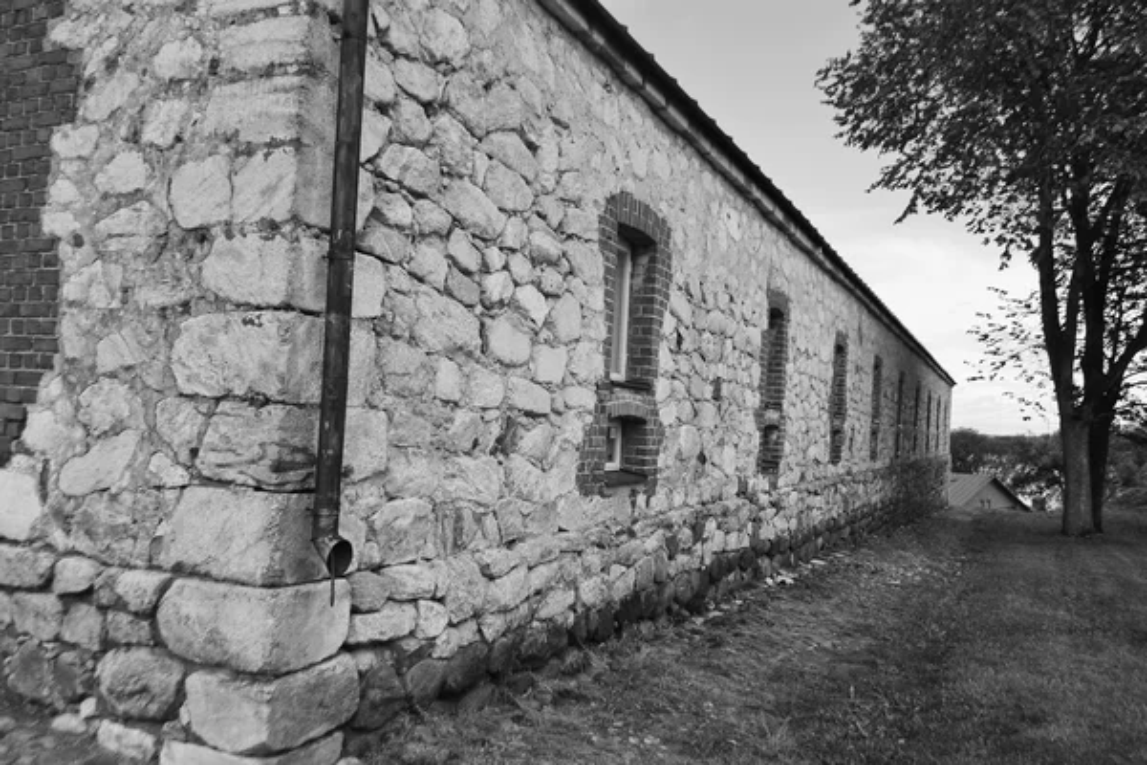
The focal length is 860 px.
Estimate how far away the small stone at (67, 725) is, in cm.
328.5
